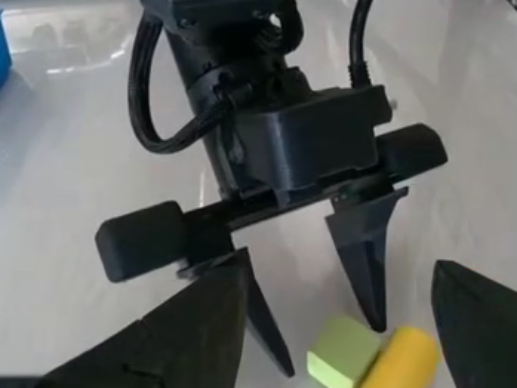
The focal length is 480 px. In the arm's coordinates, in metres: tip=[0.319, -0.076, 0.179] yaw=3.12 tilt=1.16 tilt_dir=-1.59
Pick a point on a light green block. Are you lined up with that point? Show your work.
Light green block: at (341, 356)
Where the gripper would land, going straight down: below the image
Error right in the image ≈ 0.012 m
Error up in the image ≈ 0.056 m
Image right, in the arm's axes = (cos(yaw), sin(yaw)) = (cos(3.12), sin(3.12)) = (-1.000, 0.022)
Image up, in the arm's axes = (-sin(yaw), cos(yaw)) = (-0.022, -1.000)
Move = error right · image right + error up · image up = 0.012 · (-1.000, 0.022) + 0.056 · (-0.022, -1.000) = (-0.013, -0.056) m
Target = tip + move = (0.319, -0.076) + (-0.013, -0.056) = (0.306, -0.132) m
Length of the move = √((-0.013)² + (-0.056)²) = 0.057 m
Lined up (within 0.02 m)? 0.057 ≥ 0.02, so no
